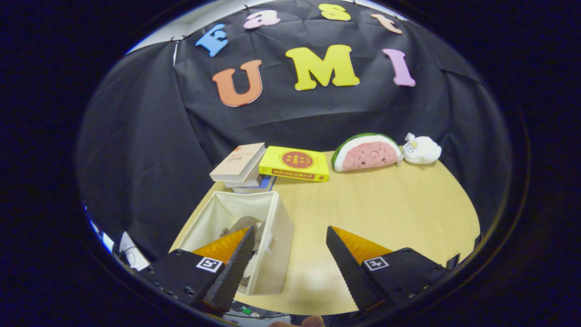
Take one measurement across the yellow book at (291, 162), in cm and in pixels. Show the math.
True span ≈ 27.2 cm
Edge pixels: (262, 159), (328, 168)
Span in pixels = √((328 − 262)² + (168 − 159)²) = 67 px
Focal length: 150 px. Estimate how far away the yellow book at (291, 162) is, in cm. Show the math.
Depth = focal length × true span ÷ span in pixels = 150 × 27.2 ÷ 67 = 60.9 cm
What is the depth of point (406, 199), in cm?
37.8
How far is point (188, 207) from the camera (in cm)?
80.3
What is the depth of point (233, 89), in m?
0.71
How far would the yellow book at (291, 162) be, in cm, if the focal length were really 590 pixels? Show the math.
Depth = focal length × true span ÷ span in pixels = 590 × 27.2 ÷ 67 = 239.5 cm
